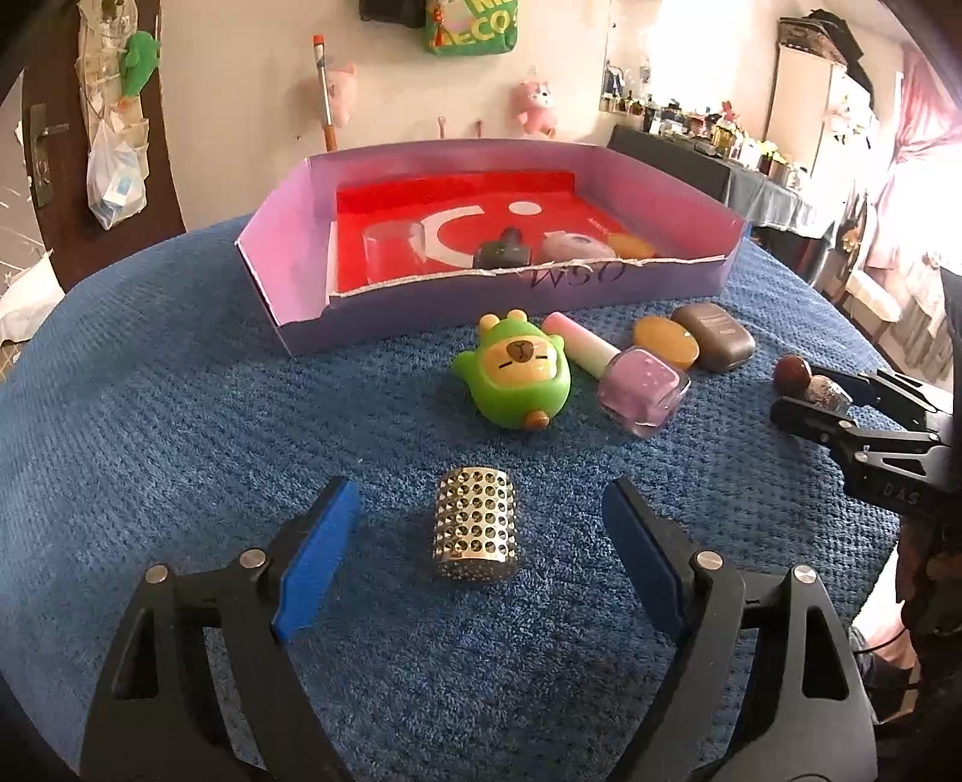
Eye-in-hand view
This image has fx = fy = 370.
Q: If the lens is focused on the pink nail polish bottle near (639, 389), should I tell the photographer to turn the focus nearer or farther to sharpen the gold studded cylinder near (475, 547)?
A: Nearer
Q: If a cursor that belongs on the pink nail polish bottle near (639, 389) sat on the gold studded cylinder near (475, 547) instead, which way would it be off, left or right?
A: Left
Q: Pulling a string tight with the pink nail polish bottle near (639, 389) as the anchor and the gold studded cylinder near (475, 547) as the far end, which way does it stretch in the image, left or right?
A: Left
